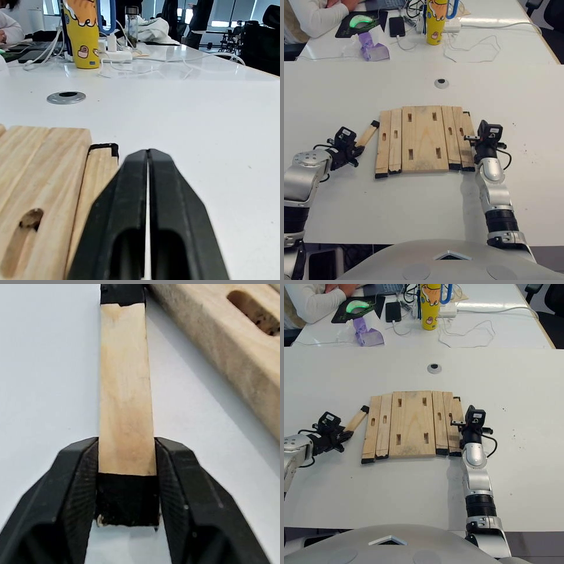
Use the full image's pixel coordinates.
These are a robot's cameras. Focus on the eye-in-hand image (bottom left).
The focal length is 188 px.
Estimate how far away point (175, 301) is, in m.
0.104
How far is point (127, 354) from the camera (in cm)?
10.4
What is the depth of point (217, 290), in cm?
9.1
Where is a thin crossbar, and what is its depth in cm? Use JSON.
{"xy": [124, 378], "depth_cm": 10.0}
